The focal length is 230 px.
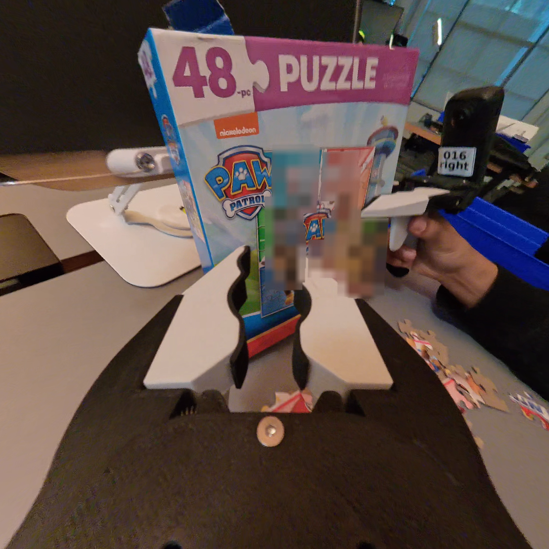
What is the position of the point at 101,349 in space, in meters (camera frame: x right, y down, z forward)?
(-0.146, 0.063, 0.194)

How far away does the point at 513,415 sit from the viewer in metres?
0.27

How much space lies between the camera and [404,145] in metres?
1.63

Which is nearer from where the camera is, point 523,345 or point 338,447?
point 338,447

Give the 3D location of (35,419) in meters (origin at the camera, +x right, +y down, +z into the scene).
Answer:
(-0.160, 0.098, 0.155)

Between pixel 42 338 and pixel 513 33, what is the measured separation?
7.93 meters

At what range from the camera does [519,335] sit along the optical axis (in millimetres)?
302

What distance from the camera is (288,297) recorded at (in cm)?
19.0

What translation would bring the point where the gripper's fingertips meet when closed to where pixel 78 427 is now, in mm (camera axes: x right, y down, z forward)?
(-46, 50, -99)

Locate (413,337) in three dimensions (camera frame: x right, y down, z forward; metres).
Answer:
(0.183, 0.083, 0.303)

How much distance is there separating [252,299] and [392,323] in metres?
0.23

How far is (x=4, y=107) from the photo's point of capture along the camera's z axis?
10.6cm

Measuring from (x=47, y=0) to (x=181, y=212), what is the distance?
225 millimetres

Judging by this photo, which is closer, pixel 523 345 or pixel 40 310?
pixel 40 310

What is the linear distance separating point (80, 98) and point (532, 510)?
45.7 cm

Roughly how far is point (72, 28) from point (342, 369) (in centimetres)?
19.8

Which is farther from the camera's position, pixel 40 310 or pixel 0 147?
pixel 40 310

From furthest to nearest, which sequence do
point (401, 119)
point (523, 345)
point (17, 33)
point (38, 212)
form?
1. point (523, 345)
2. point (38, 212)
3. point (401, 119)
4. point (17, 33)

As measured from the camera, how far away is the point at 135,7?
13.0 centimetres

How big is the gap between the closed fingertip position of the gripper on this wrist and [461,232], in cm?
41.5

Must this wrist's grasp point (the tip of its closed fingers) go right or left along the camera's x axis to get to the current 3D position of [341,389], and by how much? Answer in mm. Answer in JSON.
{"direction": "right", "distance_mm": 19}

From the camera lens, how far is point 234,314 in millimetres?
85

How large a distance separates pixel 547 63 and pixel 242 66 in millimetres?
7663

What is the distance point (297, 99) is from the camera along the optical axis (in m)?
0.13

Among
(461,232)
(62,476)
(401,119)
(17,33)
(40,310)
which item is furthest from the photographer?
(461,232)

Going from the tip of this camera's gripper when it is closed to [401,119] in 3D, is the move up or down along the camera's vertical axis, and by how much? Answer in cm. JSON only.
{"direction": "up", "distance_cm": 10.7}

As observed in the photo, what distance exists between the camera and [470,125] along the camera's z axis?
0.763 ft
